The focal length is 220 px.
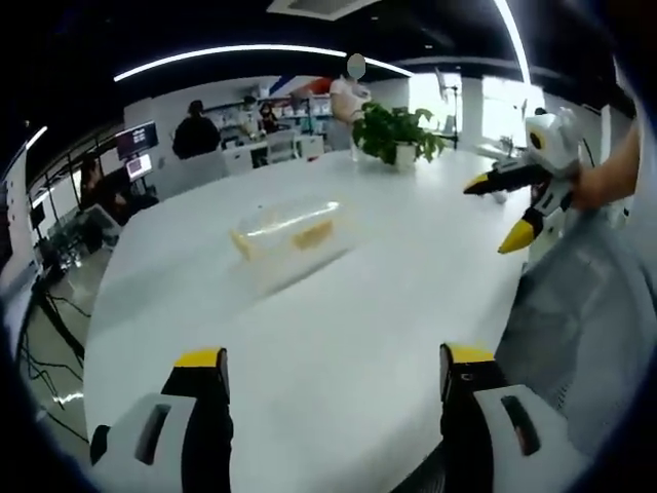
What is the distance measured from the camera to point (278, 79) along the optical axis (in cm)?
420.0

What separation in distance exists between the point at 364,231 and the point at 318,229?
150 millimetres

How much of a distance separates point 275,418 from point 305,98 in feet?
14.938

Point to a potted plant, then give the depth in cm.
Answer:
(395, 134), 69.9 cm

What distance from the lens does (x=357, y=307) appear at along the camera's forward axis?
0.262m

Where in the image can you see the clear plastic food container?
(293, 237)

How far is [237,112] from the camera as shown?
4.075m

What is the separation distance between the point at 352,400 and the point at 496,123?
5.580m

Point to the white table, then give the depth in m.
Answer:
(338,330), 0.235 m

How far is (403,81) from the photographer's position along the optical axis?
4336mm

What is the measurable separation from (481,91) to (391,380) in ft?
18.971

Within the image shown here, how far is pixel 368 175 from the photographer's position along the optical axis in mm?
776

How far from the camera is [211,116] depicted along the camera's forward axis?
3779 mm

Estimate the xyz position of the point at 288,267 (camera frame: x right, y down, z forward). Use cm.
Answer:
(-6.3, 2.9, 30.0)

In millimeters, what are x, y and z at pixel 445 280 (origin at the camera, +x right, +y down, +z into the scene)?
(163, 50, 289)

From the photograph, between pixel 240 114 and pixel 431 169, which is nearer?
pixel 431 169

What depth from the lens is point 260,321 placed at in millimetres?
246

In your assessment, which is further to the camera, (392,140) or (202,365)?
(392,140)

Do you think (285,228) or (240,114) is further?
(240,114)

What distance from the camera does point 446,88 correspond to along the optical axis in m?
1.629
